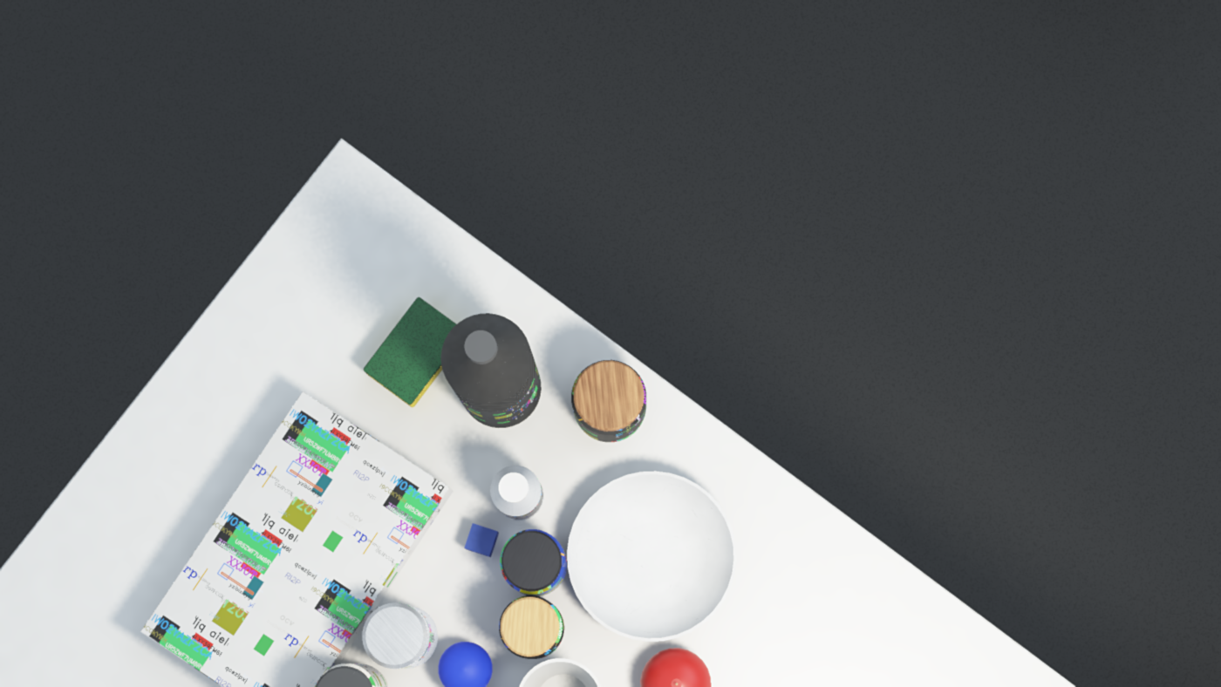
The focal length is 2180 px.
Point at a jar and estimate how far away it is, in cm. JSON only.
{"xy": [533, 562], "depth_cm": 222.2}
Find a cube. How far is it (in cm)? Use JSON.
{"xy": [481, 540], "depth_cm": 229.7}
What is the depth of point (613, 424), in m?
2.237
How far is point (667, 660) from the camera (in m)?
2.244
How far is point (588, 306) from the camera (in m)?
3.130
